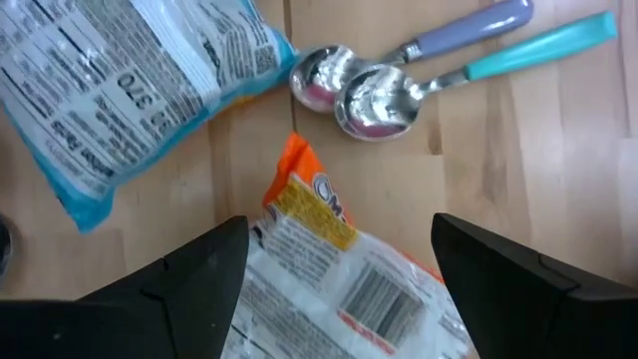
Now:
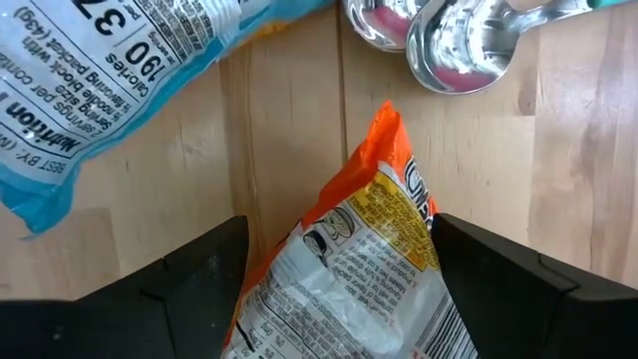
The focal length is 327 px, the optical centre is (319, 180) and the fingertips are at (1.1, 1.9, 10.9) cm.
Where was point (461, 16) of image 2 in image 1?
[367, 89]
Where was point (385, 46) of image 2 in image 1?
[320, 110]
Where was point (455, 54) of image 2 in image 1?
[363, 113]
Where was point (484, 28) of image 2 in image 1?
[389, 95]
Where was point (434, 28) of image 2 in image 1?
[350, 97]
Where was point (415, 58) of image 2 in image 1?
[340, 116]
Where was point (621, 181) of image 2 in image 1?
[517, 203]
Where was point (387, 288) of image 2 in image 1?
[313, 263]
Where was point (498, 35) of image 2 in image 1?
[402, 98]
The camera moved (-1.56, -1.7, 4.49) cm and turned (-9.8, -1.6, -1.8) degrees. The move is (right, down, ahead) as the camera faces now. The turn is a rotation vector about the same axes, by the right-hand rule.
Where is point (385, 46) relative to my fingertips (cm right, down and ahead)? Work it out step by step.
Same point in image 1: (320, 110)
Lens distortion: small
Corrected for the turn = (320, 110) rotated by (9.8, 1.6, 1.8) degrees = (333, 49)
Disparity in x = 333 - 385 = -52 px
Pixels from centre = 333 - 319 = 14 px
Depth = (focal length * move right - pixels from centre * move ahead) / disparity = (327 * (-1.56) - 14 * 4.49) / (-52) = (-510.12 - 62.86) / (-52) = -572.98 / (-52) = 11.0 cm
Right of the camera = (x - centre x) * depth / focal length = (385 - 319) * 11.0 / 327 = 2.2 cm
Down from the camera = (y - centre y) * depth / focal length = (46 - 180) * 11.0 / 327 = -4.5 cm
Offset = (right, down, depth) - fingertips = (2.2, -4.5, 11.0) - (1.1, 1.9, 10.9) = (1.1, -6.4, 0.1) cm
Would closing now pinch that exact spot? no
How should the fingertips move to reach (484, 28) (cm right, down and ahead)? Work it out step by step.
Same point in image 1: (389, 95)
Lens distortion: small
Corrected for the turn = (389, 95) rotated by (9.8, 1.6, 1.8) degrees = (407, 34)
Disparity in x = 407 - 484 = -77 px
Pixels from centre = 407 - 319 = 88 px
Depth = (focal length * move right - pixels from centre * move ahead) / disparity = (327 * (-1.56) - 88 * 4.49) / (-77) = (-510.12 - 395.12) / (-77) = -905.24 / (-77) = 11.8 cm
Right of the camera ≈ 6.1 cm
Down from the camera ≈ -5.6 cm
Offset = (right, down, depth) - fingertips = (6.1, -5.6, 11.8) - (1.1, 1.9, 10.9) = (5.0, -7.5, 0.9) cm
Would closing now pinch that exact spot? no
